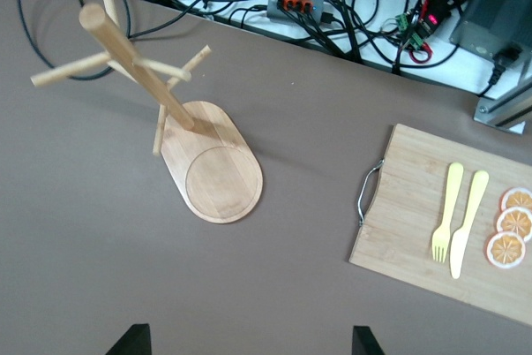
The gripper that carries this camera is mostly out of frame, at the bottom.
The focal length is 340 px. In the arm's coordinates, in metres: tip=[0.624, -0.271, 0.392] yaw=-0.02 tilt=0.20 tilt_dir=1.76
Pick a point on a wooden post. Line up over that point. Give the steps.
Wooden post: at (96, 22)
Where the gripper would land: (277, 278)
Gap right in the picture ≈ -0.144 m
Gap up in the picture ≈ 0.247 m
Picture right, in the arm's axes = (cos(yaw), sin(yaw)) = (cos(-0.02), sin(-0.02)) = (1.000, -0.020)
Picture up, in the arm's axes = (-sin(yaw), cos(yaw)) = (0.020, 1.000)
Move = gap right × picture right + gap up × picture up = -0.144 × (1.000, -0.020) + 0.247 × (0.020, 1.000) = (-0.139, 0.250) m
Target = tip + move = (0.624, -0.271) + (-0.139, 0.250) = (0.485, -0.021) m
Distance to move = √((-0.139)² + 0.250²) = 0.286 m
Lined up to begin with (within 0.02 m)? 0.286 ≥ 0.02, so no
